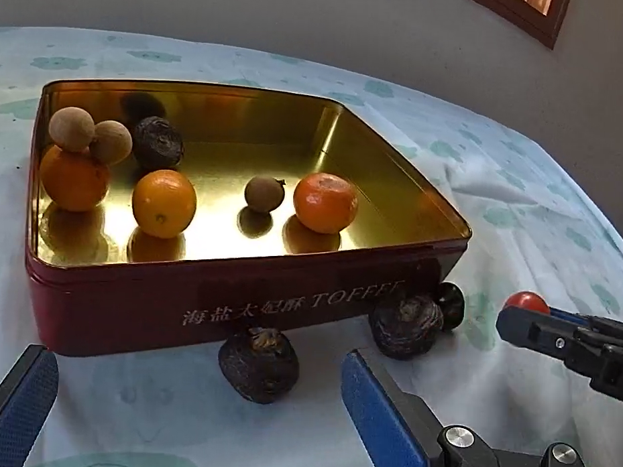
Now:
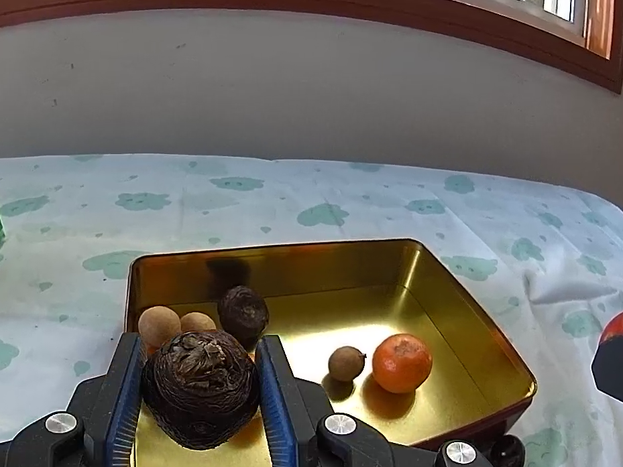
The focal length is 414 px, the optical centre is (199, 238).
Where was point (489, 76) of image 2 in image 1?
[421, 1]
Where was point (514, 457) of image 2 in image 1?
[454, 305]
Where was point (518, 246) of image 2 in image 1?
[437, 146]
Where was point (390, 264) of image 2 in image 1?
[310, 123]
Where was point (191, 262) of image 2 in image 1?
[105, 97]
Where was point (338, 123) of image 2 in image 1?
[262, 21]
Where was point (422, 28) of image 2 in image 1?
out of view
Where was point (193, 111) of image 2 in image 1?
out of view
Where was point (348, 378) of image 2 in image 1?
[266, 209]
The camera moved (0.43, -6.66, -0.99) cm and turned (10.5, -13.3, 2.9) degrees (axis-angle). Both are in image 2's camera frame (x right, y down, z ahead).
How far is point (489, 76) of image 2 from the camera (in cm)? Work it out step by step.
Same point in image 1: (421, 1)
Lens distortion: too large to triangulate
Depth ≈ 58.1 cm
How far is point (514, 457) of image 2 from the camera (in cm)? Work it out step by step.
Same point in image 1: (454, 305)
Lens distortion: too large to triangulate
Depth ≈ 16.5 cm
